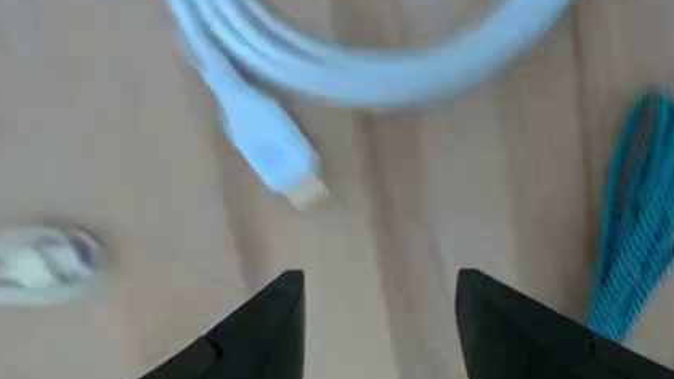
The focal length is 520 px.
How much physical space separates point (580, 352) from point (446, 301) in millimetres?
114

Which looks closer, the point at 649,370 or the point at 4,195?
the point at 649,370

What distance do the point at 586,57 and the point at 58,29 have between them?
17.2 cm

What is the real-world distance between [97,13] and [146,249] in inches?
3.24

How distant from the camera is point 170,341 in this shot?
0.194m

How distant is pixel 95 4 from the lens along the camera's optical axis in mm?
170

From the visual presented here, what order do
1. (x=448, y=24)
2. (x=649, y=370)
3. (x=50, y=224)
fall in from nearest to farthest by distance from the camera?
1. (x=649, y=370)
2. (x=448, y=24)
3. (x=50, y=224)

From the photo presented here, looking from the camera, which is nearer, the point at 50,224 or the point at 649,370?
the point at 649,370

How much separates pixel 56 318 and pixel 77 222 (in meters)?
0.041

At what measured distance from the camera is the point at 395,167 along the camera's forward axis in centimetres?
17.3

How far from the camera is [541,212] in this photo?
0.566 feet

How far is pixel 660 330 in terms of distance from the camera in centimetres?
17.8

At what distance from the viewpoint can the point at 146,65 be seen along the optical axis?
17.3 cm

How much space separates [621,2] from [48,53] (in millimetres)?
185

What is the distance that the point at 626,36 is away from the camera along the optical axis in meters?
0.159

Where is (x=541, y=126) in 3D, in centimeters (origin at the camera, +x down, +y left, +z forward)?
(-2.0, -6.5, 16.7)

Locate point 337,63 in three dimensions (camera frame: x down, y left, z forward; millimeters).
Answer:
(-38, 0, 156)

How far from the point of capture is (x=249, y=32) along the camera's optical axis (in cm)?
15.6

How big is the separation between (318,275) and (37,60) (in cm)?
12.2

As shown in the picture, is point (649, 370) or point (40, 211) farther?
point (40, 211)

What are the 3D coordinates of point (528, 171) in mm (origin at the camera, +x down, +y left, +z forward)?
(-6, -62, 170)

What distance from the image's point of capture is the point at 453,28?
162 millimetres

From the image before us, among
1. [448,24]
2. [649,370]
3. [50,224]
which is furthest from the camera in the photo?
[50,224]
